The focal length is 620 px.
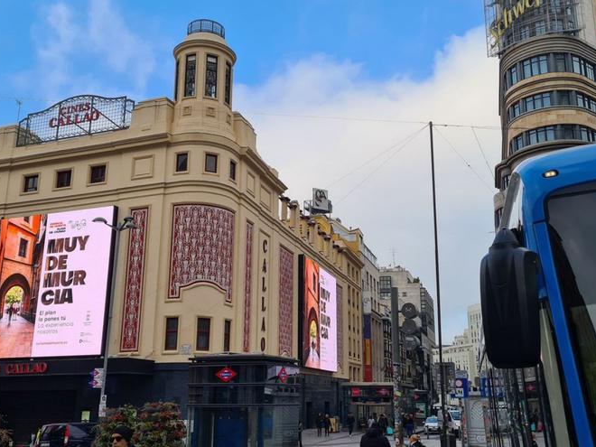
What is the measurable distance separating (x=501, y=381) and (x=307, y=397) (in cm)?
4052

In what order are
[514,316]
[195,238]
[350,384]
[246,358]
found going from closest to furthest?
[514,316] → [246,358] → [195,238] → [350,384]

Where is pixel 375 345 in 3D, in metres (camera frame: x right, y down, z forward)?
(9.18, 14.51, 73.33)

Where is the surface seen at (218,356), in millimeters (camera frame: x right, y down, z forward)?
(-2463, 4135, 19183)

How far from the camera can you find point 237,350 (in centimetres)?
3349

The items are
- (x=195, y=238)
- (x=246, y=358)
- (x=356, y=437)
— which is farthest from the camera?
(x=356, y=437)

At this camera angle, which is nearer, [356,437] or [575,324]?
[575,324]

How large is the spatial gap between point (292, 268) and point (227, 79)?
14665 millimetres

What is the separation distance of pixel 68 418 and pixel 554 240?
34953mm

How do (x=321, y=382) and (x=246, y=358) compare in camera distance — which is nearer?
(x=246, y=358)

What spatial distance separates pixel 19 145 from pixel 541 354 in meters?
40.5

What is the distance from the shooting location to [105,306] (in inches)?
1285

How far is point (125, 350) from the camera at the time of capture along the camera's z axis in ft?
105

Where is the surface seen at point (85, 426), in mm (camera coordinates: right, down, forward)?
(-8400, 8024, 24315)

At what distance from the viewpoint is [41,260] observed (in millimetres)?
35570

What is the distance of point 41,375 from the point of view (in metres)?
32.5

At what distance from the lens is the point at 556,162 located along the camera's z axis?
397 cm

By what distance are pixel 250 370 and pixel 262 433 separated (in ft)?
5.94

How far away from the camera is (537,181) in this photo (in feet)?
13.0

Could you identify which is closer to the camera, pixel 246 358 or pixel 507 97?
pixel 246 358

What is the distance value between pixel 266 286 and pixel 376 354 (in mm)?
38056

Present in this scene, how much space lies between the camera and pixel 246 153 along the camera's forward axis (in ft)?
120

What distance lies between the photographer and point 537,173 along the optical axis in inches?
157
